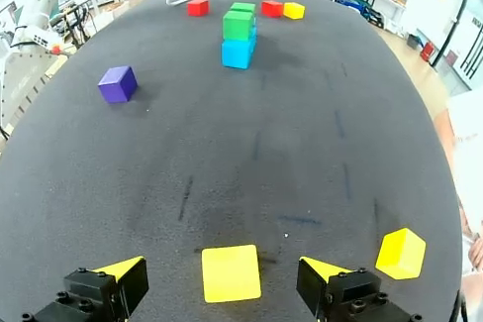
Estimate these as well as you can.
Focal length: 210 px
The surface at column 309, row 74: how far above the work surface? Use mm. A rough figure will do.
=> ~0 millimetres
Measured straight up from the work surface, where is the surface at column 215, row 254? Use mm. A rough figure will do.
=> ~31 millimetres
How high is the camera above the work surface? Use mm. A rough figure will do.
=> ~144 millimetres
